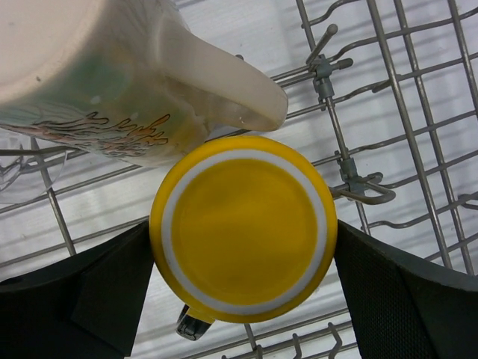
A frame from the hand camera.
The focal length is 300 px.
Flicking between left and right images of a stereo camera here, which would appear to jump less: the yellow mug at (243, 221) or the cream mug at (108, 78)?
the yellow mug
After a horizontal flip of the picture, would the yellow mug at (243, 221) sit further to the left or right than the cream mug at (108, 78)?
left
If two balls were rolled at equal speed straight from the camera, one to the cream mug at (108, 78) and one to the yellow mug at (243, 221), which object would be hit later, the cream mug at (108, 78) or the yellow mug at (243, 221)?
the yellow mug
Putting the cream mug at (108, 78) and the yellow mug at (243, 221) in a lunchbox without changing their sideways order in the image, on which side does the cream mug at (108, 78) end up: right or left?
left
